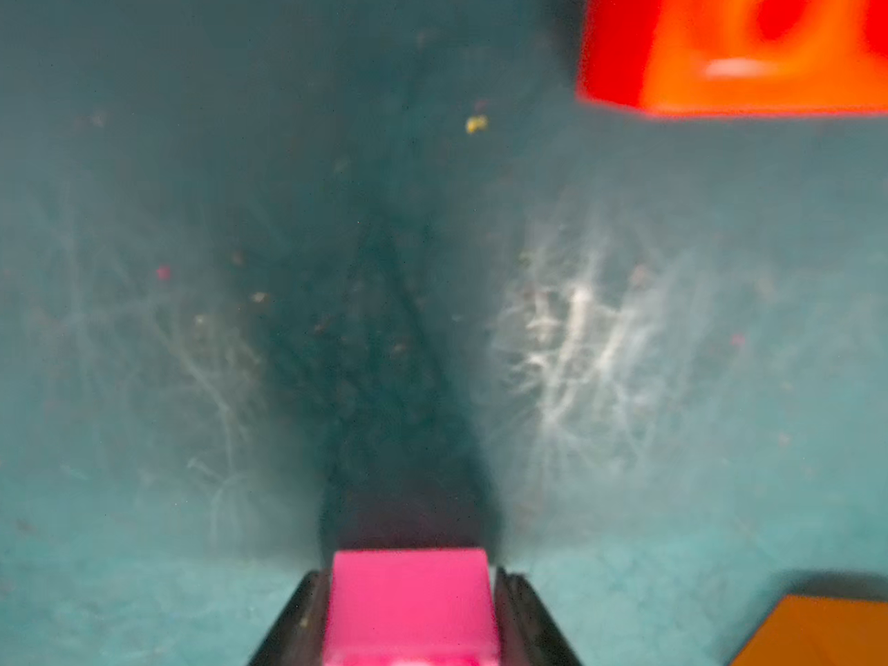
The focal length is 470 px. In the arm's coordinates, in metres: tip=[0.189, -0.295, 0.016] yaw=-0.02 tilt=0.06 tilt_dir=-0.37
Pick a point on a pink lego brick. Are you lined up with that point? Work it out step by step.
Pink lego brick: at (410, 620)
Where the gripper would land: (417, 600)
Offset right in the picture ≈ -0.002 m
Offset up in the picture ≈ 0.007 m (as if seen from straight overhead; perspective puts the point's pixel below the landing spot)
Picture right, in the arm's axes = (cos(yaw), sin(yaw)) = (cos(-0.02), sin(-0.02)) = (1.000, -0.020)
Picture up, in the arm's axes = (-sin(yaw), cos(yaw)) = (0.020, 1.000)
Move = offset right × picture right + offset up × picture up = -0.002 × (1.000, -0.020) + 0.007 × (0.020, 1.000) = (-0.002, 0.007) m
Target = tip + move = (0.189, -0.295) + (-0.002, 0.007) = (0.187, -0.288) m
Length of the move = √((-0.002)² + 0.007²) = 0.007 m
Lined up (within 0.02 m)? 0.007 < 0.02, so yes
